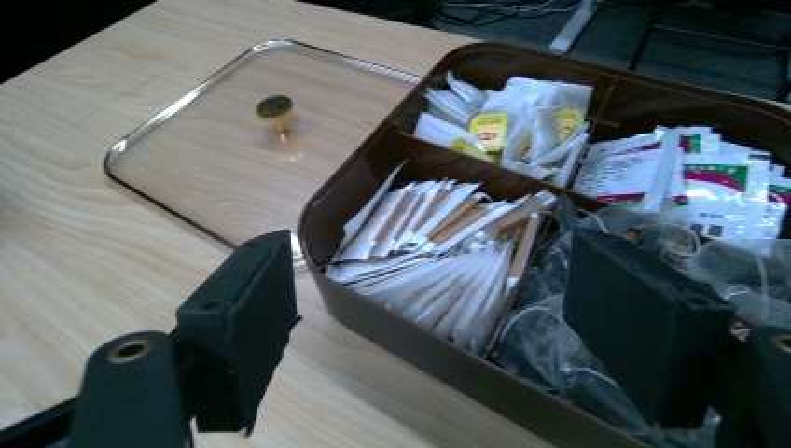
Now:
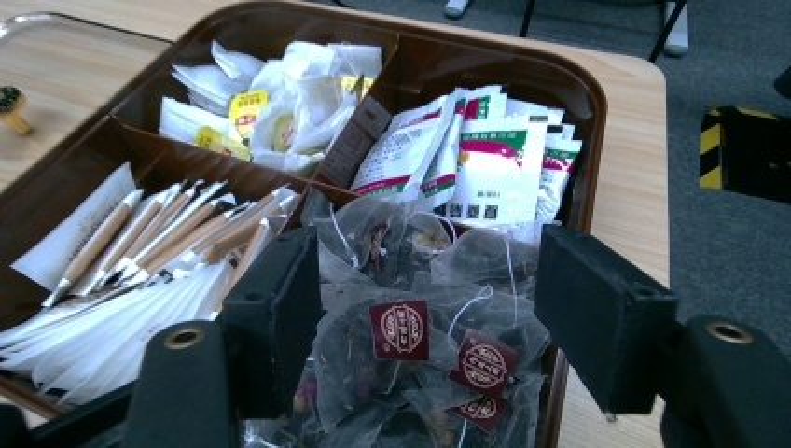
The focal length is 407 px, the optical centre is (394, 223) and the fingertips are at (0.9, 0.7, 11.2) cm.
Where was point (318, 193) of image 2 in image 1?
[567, 198]
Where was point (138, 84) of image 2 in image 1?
[409, 102]
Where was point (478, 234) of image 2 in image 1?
[724, 244]
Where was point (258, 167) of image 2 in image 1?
[515, 174]
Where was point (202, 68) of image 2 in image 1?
[443, 92]
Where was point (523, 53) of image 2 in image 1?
[731, 99]
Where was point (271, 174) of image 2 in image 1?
[527, 180]
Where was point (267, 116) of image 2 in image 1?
[516, 135]
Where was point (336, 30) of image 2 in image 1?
[549, 69]
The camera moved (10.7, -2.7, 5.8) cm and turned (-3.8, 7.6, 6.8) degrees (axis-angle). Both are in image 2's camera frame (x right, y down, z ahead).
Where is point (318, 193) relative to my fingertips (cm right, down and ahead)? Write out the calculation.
Match in image 1: (567, 198)
Lens distortion: small
With the camera's turn undone = (567, 198) rotated by (3.8, -7.6, -6.8) degrees = (502, 156)
Parallax in x = 502 - 318 = 184 px
Pixels from centre = 502 - 394 = 108 px
Depth = (focal length × move right - pixels from centre × move ahead) / parallax = (407 × 10.7 - 108 × 5.8) / 184 = (4354.9 - 626.4) / 184 = 3728.5 / 184 = 20.3 cm
Right of the camera = (x - centre x) × depth / focal length = (318 - 394) × 20.3 / 407 = -3.8 cm
Down from the camera = (y - centre y) × depth / focal length = (193 - 223) × 20.3 / 407 = -1.5 cm
From the fingertips = (right, down, depth) - fingertips = (-3.8, -1.5, 20.3) - (0.9, 0.7, 11.2) = (-4.7, -2.2, 9.1) cm
Between the fingers? no
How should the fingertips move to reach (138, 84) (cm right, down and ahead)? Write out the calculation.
Match in image 1: (409, 102)
Lens distortion: small
With the camera's turn undone = (409, 102) rotated by (3.8, -7.6, -6.8) degrees = (338, 73)
Parallax in x = 338 - 138 = 200 px
Pixels from centre = 338 - 394 = -56 px
Depth = (focal length × move right - pixels from centre × move ahead) / parallax = (407 × 10.7 - (-56) × 5.8) / 200 = (4354.9 - (-324.8)) / 200 = 4679.7 / 200 = 23.4 cm
Right of the camera ≈ -14.9 cm
Down from the camera ≈ -8.1 cm
From the fingertips = (right, down, depth) - fingertips = (-14.9, -8.1, 23.4) - (0.9, 0.7, 11.2) = (-15.8, -8.8, 12.2) cm
Between the fingers? no
